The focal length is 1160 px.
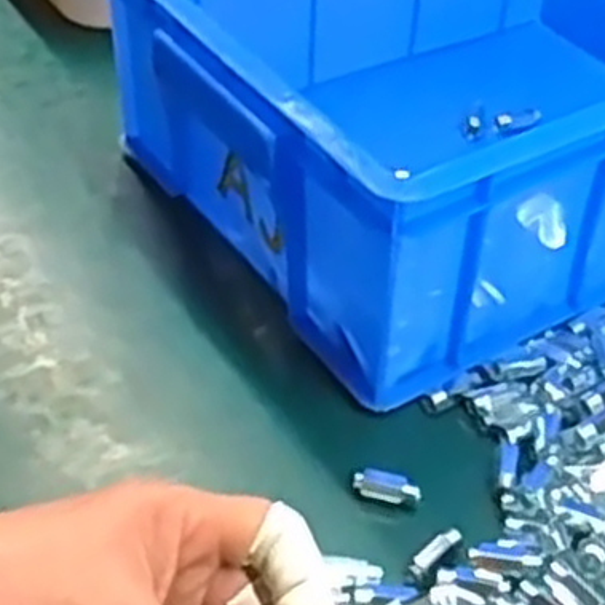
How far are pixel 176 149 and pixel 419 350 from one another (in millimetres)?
171

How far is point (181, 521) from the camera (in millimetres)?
371

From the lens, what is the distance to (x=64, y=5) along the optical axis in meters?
0.76

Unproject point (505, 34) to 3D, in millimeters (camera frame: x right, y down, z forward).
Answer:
(138, -182, 780)

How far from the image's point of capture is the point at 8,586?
1.119 ft

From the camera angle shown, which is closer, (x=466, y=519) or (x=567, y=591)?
(x=567, y=591)

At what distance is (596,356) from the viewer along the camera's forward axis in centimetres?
54.0

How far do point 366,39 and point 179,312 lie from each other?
0.787ft

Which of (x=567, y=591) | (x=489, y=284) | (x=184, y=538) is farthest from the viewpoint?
(x=489, y=284)

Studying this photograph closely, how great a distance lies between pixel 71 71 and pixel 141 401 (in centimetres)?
28.6

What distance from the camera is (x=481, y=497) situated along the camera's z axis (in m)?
0.49

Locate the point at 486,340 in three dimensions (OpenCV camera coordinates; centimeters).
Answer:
(8.7, 1.8, 54.8)

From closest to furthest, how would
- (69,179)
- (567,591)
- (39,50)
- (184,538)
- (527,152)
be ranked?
(184,538)
(567,591)
(527,152)
(69,179)
(39,50)

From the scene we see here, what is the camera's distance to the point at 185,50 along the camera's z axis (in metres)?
0.54

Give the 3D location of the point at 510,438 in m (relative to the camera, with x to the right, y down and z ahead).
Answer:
(0.091, 0.059, 0.506)

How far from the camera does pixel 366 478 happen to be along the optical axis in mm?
486

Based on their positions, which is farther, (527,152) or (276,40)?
(276,40)

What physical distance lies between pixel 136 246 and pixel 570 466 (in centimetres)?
25.3

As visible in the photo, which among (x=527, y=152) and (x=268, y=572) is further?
(x=527, y=152)

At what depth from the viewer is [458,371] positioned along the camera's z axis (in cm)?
53.2

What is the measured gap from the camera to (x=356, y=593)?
447 millimetres

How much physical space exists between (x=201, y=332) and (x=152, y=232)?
79 millimetres

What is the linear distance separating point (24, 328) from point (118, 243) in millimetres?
75
